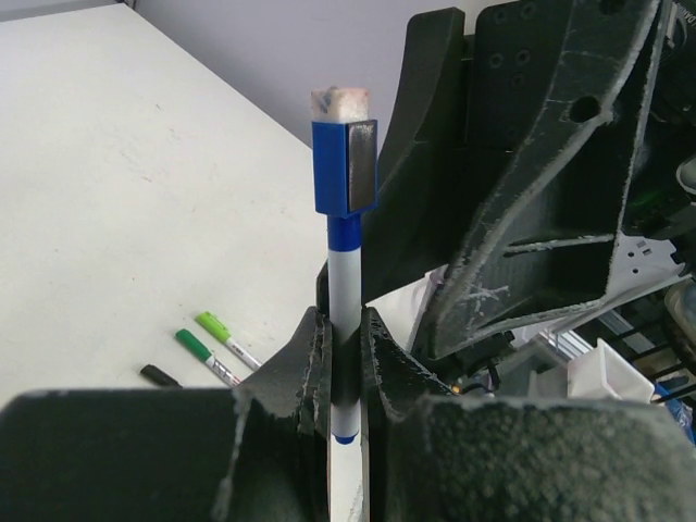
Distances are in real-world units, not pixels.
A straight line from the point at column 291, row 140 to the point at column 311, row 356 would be 27.6 inches long.
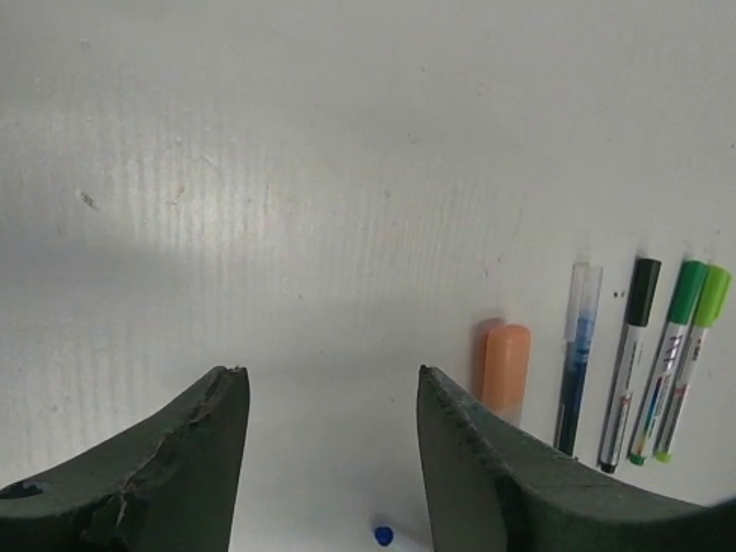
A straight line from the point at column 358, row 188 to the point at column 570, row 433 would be 8.2 inches long.
